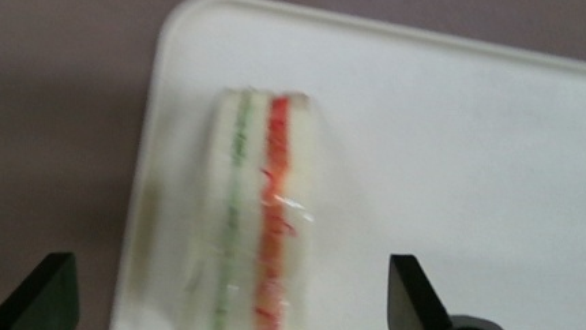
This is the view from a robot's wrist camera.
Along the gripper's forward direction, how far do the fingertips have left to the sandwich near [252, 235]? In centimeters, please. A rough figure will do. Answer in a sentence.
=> In the gripper's forward direction, the gap from the tips to the sandwich near [252, 235] measures 8 cm.
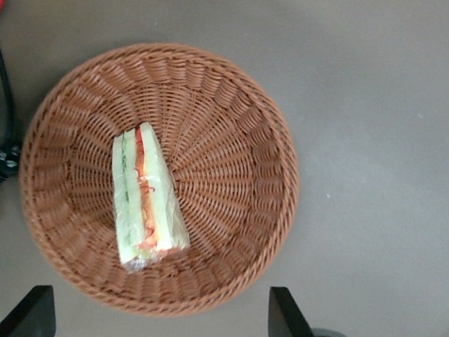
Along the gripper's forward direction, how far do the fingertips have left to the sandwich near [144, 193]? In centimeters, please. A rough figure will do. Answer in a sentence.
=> In the gripper's forward direction, the gap from the tips to the sandwich near [144, 193] measures 19 cm.
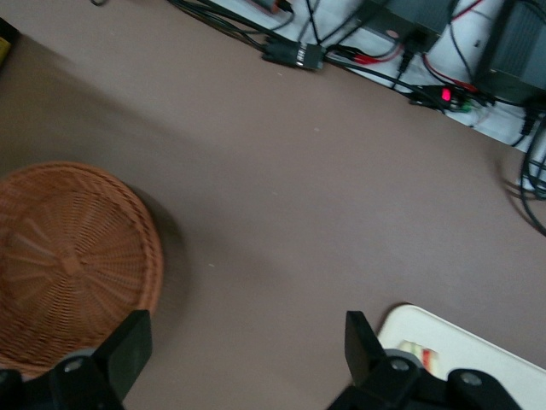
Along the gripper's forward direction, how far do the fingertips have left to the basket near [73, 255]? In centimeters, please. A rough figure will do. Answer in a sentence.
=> In the gripper's forward direction, the gap from the tips to the basket near [73, 255] measures 31 cm.
